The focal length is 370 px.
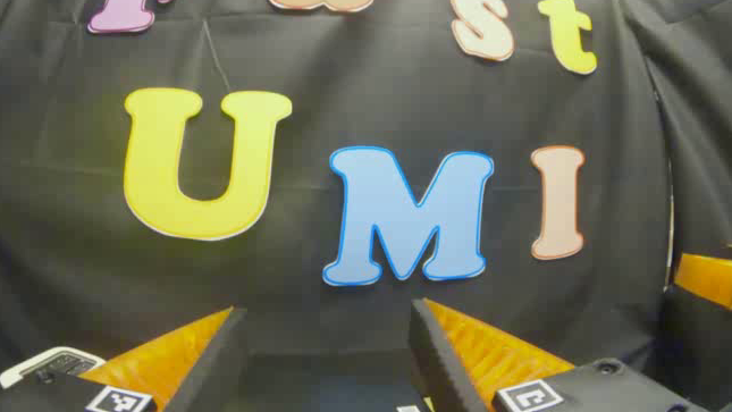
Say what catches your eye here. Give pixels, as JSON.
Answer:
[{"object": "toaster", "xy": [48, 363]}]

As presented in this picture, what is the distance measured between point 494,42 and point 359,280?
0.73 m

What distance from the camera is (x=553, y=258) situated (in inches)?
32.54

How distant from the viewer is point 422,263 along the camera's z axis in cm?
76.6

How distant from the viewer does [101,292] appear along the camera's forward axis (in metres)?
0.62

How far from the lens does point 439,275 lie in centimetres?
76.7

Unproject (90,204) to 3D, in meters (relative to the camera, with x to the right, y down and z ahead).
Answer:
(-0.574, 0.025, 0.607)

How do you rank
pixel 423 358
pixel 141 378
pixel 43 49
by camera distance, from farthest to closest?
1. pixel 43 49
2. pixel 423 358
3. pixel 141 378

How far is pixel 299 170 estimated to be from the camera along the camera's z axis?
2.307 feet

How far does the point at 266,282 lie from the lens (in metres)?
0.69

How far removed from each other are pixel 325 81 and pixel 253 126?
189 mm

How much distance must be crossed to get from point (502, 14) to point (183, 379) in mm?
1049

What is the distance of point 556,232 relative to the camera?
0.83m

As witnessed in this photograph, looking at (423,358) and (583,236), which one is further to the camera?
(583,236)

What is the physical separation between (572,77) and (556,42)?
0.13 meters

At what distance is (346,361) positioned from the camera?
0.72 m

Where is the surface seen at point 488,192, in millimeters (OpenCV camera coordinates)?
(278, -27, 791)

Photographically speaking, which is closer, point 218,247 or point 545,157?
point 218,247
